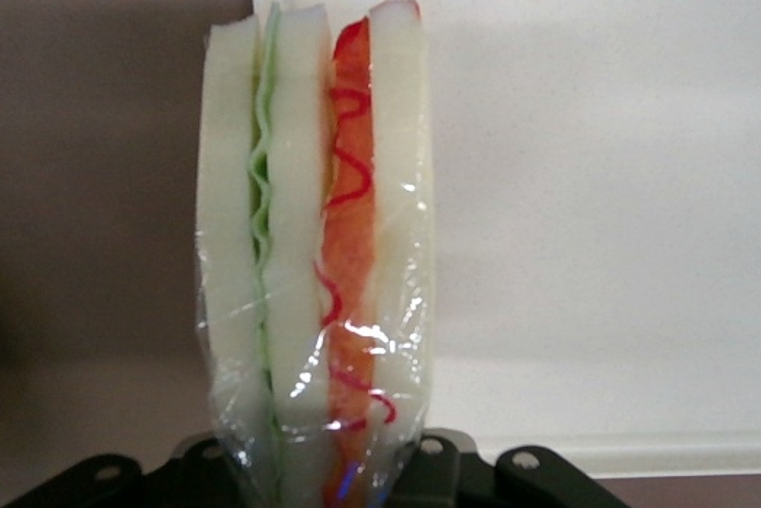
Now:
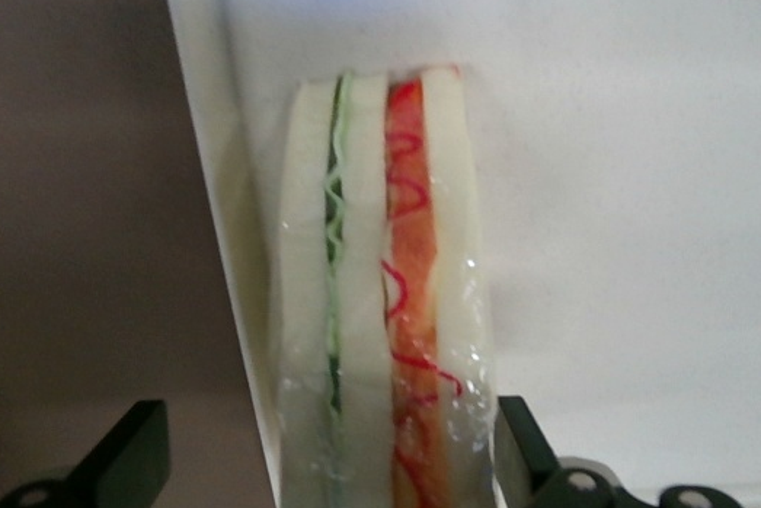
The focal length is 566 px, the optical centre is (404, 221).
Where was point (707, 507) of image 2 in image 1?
on the gripper
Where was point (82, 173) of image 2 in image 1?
[153, 123]
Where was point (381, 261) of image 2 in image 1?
moved
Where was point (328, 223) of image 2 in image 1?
moved
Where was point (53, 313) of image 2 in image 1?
[111, 248]
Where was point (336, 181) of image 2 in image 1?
moved
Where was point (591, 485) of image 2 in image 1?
on the gripper
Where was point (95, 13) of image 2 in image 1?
out of view
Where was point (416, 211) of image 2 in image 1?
moved
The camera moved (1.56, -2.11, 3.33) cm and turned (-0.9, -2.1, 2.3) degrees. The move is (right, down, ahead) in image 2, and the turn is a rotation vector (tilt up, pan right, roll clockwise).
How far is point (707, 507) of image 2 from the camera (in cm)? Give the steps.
Match in image 1: it moves with the camera, so can't triangulate
Depth by eye ≈ 9.6 cm
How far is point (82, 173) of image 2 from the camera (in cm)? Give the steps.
Match in image 1: (153, 123)
Lens distortion: small
With the camera's turn undone = (153, 123) rotated by (0.9, 2.1, -2.3) degrees = (173, 125)
Parallax in x = 173 − 82 = 91 px
Pixels from centre = 173 − 404 = -231 px
Depth = (focal length × move right − pixels from centre × move ahead) / parallax = (566 × 1.56 − (-231) × 3.33) / 91 = (882.96 − (-769.23)) / 91 = 1652.19 / 91 = 18.2 cm
